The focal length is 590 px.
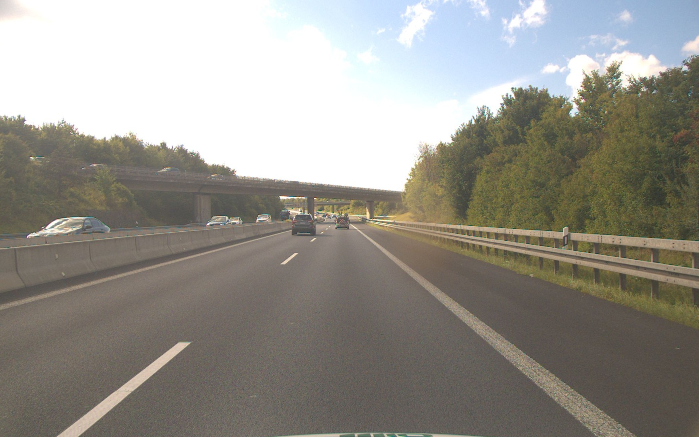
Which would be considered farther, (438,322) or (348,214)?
(348,214)

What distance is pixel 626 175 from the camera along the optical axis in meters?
18.4

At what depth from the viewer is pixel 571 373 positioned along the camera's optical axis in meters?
5.93

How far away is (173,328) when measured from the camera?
8.17 m

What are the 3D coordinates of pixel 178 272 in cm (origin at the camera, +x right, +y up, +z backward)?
(-483, -149, -1607)

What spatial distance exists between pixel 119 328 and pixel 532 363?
5.47m

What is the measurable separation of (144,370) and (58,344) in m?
1.92

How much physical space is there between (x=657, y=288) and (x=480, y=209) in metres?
28.7

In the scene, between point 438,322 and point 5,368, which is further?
point 438,322

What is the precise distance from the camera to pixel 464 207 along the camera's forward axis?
45.2 metres

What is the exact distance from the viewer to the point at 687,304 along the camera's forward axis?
9211mm

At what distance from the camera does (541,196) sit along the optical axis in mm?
26576

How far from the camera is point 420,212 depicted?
229 feet

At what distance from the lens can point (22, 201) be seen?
5444 cm

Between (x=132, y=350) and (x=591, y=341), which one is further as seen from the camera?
(x=591, y=341)

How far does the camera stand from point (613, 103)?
2489 centimetres

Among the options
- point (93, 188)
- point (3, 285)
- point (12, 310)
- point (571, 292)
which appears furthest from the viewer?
point (93, 188)

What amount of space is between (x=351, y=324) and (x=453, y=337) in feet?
5.51

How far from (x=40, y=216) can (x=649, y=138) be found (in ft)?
169

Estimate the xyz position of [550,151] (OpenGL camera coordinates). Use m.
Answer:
(8.47, 2.63, -25.48)

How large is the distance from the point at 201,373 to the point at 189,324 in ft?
9.02

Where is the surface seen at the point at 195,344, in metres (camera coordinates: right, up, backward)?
(-1.92, -1.49, -7.08)

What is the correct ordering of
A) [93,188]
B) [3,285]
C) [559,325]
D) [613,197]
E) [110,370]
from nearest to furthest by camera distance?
[110,370] < [559,325] < [3,285] < [613,197] < [93,188]
